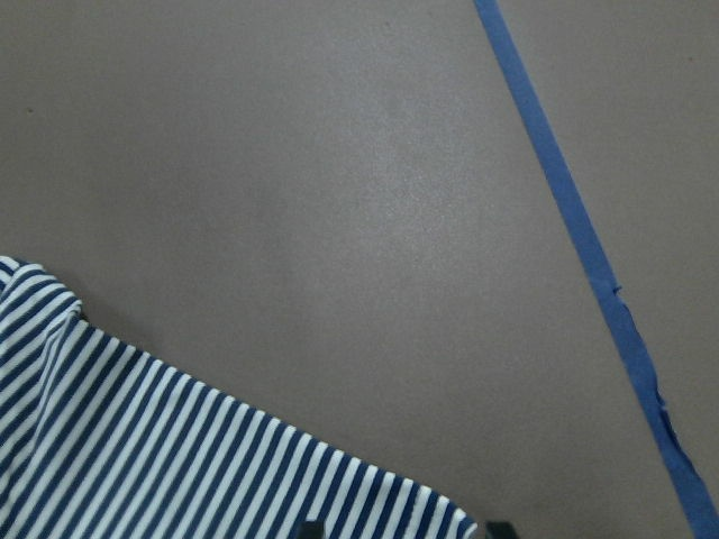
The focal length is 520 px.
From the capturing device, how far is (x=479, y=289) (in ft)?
0.65

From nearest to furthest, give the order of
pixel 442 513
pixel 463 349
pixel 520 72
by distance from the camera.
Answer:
pixel 442 513
pixel 463 349
pixel 520 72

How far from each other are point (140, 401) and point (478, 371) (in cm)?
12.3

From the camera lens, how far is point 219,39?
0.810 ft

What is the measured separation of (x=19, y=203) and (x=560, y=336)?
0.23 metres

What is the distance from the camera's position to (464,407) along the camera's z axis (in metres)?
0.18

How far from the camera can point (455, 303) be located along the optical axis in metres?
0.20

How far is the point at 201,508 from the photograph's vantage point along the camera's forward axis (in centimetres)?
17.4

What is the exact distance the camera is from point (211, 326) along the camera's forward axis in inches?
7.87

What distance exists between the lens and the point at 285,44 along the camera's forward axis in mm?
244

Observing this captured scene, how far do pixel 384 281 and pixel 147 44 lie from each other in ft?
0.54

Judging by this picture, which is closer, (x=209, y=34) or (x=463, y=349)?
(x=463, y=349)

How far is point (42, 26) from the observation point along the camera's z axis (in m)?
0.26

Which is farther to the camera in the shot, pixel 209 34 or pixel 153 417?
pixel 209 34

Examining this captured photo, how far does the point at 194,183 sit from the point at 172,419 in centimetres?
9.7

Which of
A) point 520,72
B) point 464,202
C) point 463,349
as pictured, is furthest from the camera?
point 520,72

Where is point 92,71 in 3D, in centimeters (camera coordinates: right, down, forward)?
(-12.7, -9.3, 24.4)

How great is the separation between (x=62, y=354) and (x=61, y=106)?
122mm

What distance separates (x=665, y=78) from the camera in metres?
0.23

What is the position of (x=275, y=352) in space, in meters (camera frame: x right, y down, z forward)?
(-0.032, 0.032, 0.195)

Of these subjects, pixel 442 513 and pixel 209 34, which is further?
pixel 209 34

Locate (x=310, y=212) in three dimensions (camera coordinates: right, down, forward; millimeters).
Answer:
(-21, -23, 214)

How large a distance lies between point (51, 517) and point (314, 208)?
0.471 feet
